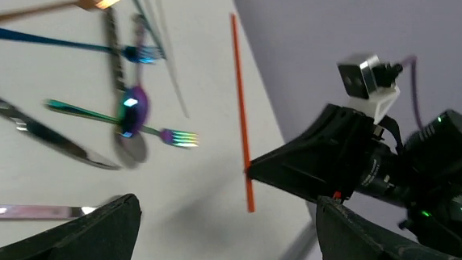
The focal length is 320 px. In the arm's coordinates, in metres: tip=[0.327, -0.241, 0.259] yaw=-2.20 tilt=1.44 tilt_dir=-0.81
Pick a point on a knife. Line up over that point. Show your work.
Knife: at (29, 126)
Going straight down, the gripper lands at: (21, 257)
Offset right in the picture ≈ -0.030 m (measured in the arm's xy plane; from this camera angle, the point appears right of the landing spot)
Offset up in the picture ≈ 0.123 m
Picture right, in the arm's axes = (cos(yaw), sin(yaw)) = (cos(-2.20), sin(-2.20)) = (-0.589, -0.808)
Picture up, in the arm's axes = (-sin(yaw), cos(yaw)) = (0.808, -0.589)
Move = offset right × picture right + offset up × picture up = -0.030 × (-0.589, -0.808) + 0.123 × (0.808, -0.589) = (0.117, -0.048) m
Goal = tip + move = (0.327, -0.241) + (0.117, -0.048) = (0.444, -0.289) m
Length of the move = √(0.117² + (-0.048)²) = 0.126 m
Lined up already (within 0.02 m)? 0.126 ≥ 0.02, so no
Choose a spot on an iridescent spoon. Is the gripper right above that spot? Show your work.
Iridescent spoon: at (133, 111)
Going straight down, the gripper lands at: (21, 257)
Offset right in the picture ≈ 0.069 m
Offset up in the picture ≈ 0.190 m
Picture right, in the arm's axes = (cos(yaw), sin(yaw)) = (cos(-2.20), sin(-2.20)) = (-0.589, -0.808)
Picture up, in the arm's axes = (-sin(yaw), cos(yaw)) = (0.808, -0.589)
Move = offset right × picture right + offset up × picture up = 0.069 × (-0.589, -0.808) + 0.190 × (0.808, -0.589) = (0.113, -0.168) m
Goal = tip + move = (0.327, -0.241) + (0.113, -0.168) = (0.440, -0.409) m
Length of the move = √(0.113² + (-0.168)²) = 0.202 m
Lined up (within 0.02 m)? 0.202 ≥ 0.02, so no
